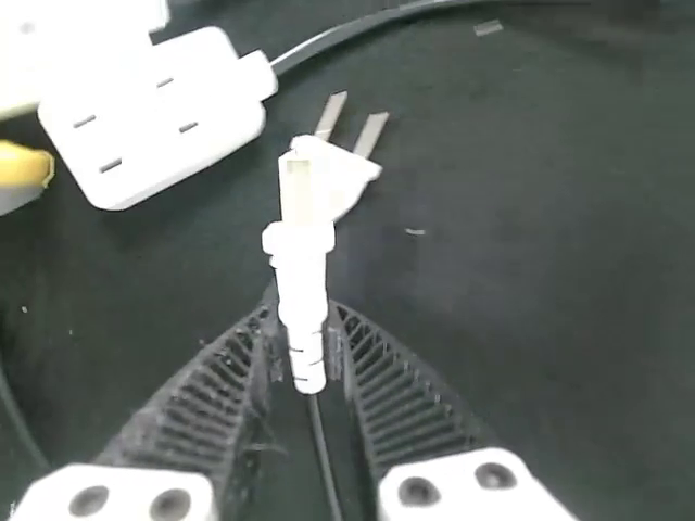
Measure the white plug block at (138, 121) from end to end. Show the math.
Actual size ≈ 5.6 cm
Opposite edges: (64, 160), (264, 57)
Apparent size = √((264 − 64)² + (160 − 57)²) = 225 px
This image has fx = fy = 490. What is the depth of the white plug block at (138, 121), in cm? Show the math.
Depth = focal length × actual size ÷ apparent size = 490 × 5.6 ÷ 225 = 12.2 cm
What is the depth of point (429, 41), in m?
0.149
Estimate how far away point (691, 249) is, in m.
0.165
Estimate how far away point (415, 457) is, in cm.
8.3
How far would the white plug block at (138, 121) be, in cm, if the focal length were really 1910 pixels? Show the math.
Depth = focal length × actual size ÷ apparent size = 1910 × 5.6 ÷ 225 = 47.5 cm
